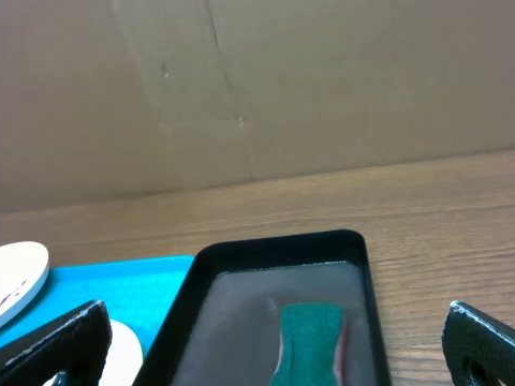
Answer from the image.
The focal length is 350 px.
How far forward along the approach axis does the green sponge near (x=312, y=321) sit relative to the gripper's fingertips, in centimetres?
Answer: about 14.5 cm
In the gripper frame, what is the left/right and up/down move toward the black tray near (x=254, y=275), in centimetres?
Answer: left: 2.5 cm, down: 18.4 cm
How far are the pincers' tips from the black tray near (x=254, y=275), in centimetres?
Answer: about 31.5 cm
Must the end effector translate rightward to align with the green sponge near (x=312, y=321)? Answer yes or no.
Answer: yes
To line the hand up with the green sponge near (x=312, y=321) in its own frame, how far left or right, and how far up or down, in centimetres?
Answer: right: 3.0 cm, down: 14.5 cm
